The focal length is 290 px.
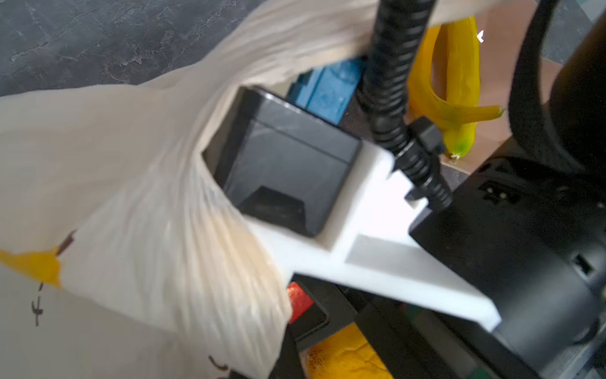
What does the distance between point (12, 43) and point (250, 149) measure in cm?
34.0

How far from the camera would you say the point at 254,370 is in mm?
66

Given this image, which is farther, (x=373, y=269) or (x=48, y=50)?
(x=48, y=50)

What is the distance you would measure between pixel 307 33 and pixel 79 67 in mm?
299

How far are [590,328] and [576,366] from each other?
33.8 cm

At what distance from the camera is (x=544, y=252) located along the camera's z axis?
10.9 cm

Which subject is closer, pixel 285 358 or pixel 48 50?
pixel 285 358

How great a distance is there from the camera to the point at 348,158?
6.5 centimetres

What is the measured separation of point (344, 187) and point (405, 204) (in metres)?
0.04

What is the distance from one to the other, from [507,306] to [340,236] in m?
0.07

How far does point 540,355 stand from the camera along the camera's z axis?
10.7cm

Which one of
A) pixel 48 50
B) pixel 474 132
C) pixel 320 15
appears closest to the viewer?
pixel 320 15

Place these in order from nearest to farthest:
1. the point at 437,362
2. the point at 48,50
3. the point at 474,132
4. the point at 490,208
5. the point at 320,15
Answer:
the point at 320,15, the point at 437,362, the point at 490,208, the point at 48,50, the point at 474,132

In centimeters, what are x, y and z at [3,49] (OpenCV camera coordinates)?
(-28.2, -12.3, 23.1)

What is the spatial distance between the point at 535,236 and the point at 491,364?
4.6 cm

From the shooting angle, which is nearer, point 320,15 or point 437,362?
point 320,15

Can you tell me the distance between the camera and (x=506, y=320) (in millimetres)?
106

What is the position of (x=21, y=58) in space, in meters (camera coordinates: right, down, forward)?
(-0.267, -0.116, 0.235)

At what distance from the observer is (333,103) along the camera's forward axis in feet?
0.23

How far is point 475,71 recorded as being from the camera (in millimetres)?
365

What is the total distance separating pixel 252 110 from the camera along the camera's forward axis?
0.191 ft

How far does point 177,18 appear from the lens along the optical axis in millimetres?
295

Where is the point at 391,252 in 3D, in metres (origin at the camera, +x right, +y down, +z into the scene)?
(0.024, 0.016, 0.089)
